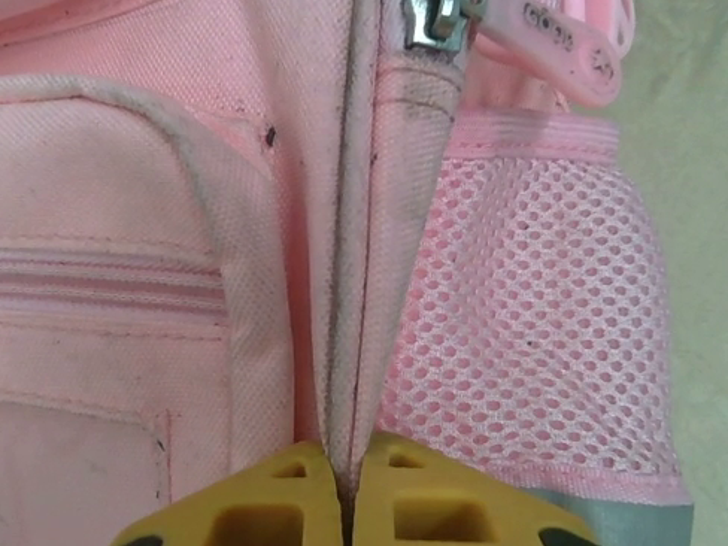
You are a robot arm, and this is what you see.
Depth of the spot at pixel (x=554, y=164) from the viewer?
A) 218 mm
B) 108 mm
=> B
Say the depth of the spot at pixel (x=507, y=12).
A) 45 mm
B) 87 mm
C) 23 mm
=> B
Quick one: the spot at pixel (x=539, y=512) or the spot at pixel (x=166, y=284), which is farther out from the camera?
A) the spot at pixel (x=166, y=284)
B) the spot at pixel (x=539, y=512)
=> A
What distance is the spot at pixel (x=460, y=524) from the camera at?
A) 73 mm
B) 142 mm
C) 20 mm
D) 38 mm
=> A
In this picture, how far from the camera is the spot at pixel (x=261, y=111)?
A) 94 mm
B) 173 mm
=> A
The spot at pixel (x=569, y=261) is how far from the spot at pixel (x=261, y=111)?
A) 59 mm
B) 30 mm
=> A
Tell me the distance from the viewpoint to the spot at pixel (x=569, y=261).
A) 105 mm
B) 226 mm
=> A
